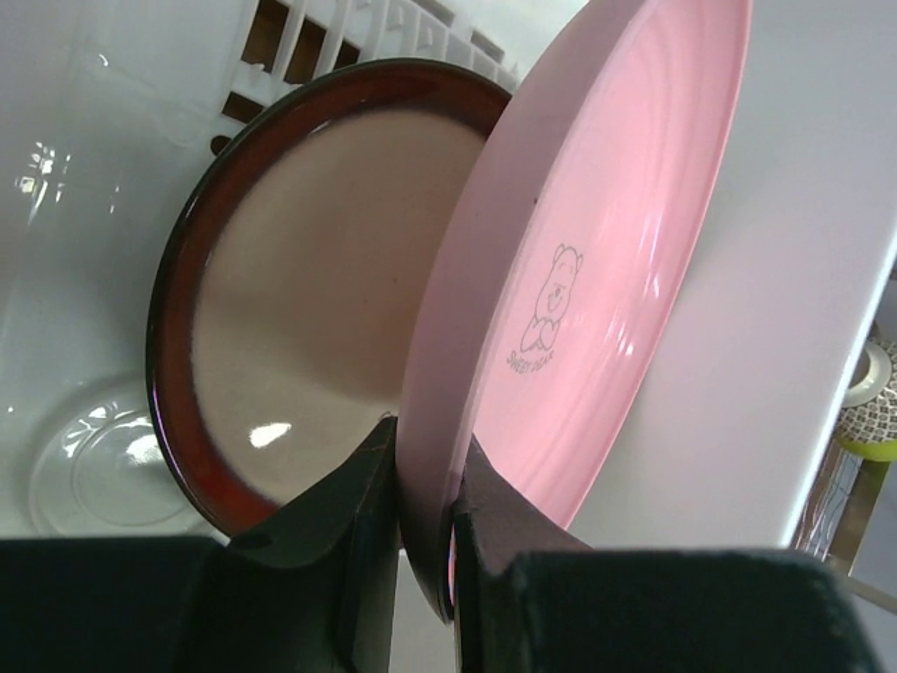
<question>How much approach distance remains between the fingertips and the maroon-rimmed cream plate near (302, 295)?</question>
<answer>Roughly 2.4 in</answer>
<question>quick check: the maroon-rimmed cream plate near (302, 295) left or right of the tool tip</question>
<answer>Left</answer>
